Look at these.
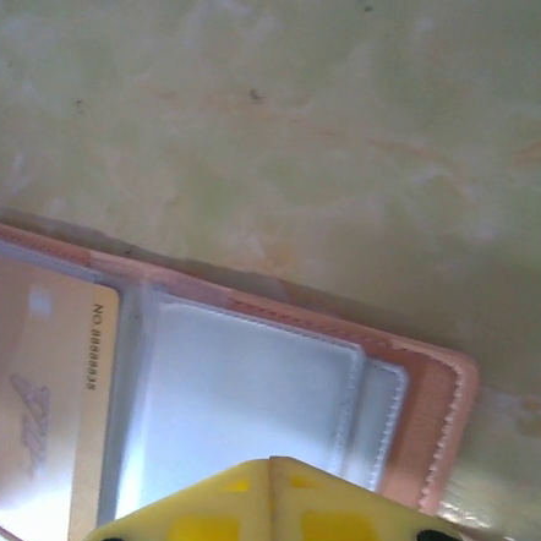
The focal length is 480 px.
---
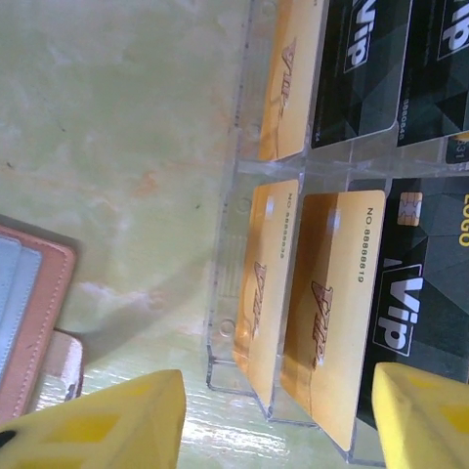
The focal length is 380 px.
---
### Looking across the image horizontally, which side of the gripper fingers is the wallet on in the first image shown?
left

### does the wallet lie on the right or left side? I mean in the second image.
left

